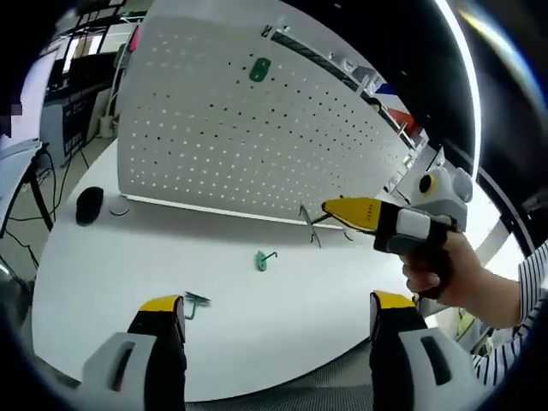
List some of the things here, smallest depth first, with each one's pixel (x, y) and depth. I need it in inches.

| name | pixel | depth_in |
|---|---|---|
| green plastic piece | [259, 72] | 8.9 |
| white pegboard | [214, 116] | 10.3 |

